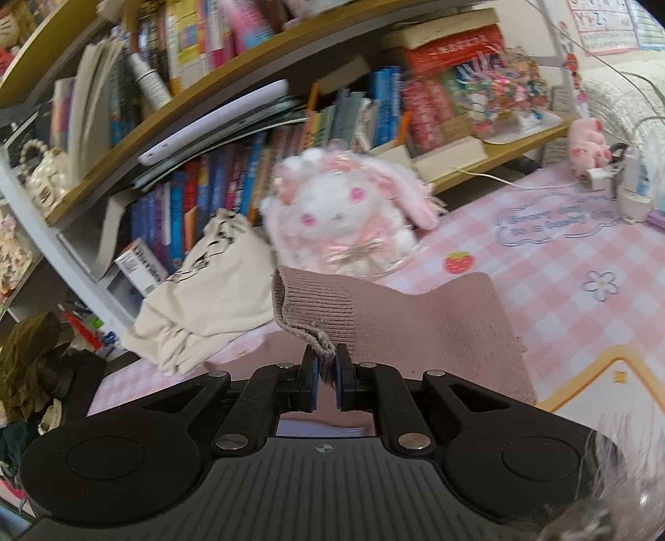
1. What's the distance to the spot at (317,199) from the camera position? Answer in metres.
Approximately 0.34 m
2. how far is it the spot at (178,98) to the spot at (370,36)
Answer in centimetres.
Approximately 32 cm
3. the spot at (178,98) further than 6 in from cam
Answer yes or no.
Yes
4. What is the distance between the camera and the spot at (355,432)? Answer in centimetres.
Approximately 24 cm
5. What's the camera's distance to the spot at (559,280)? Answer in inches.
Approximately 10 in
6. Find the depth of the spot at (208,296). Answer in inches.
Approximately 18 in
